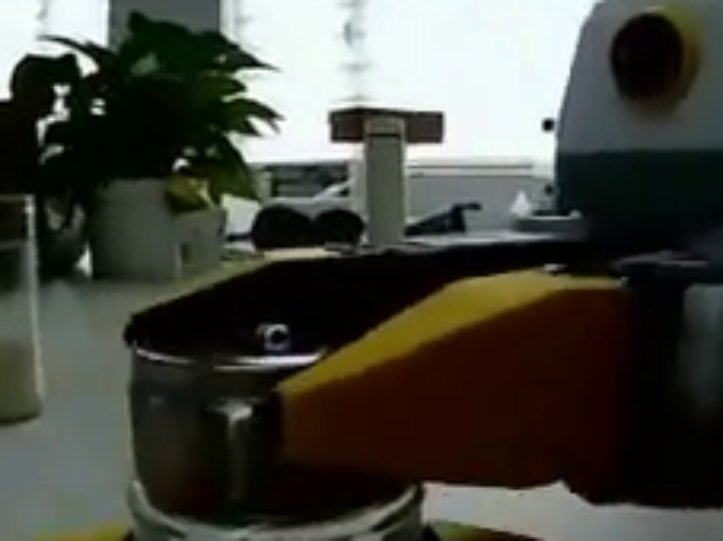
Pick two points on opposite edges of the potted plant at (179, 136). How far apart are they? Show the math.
Actual span ≈ 32.4 cm
Edge pixels: (44, 180), (268, 108)
Apparent span = √((268 - 44)² + (180 - 108)²) = 235 px
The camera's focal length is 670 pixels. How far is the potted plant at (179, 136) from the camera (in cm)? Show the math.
Distance from the camera = focal length × actual span / apparent span = 670 × 32.4 / 235 = 92.4 cm
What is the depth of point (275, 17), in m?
2.60
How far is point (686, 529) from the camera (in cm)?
19.7
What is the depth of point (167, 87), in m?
0.84
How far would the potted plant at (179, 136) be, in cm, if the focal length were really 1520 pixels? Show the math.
Distance from the camera = focal length × actual span / apparent span = 1520 × 32.4 / 235 = 209.6 cm
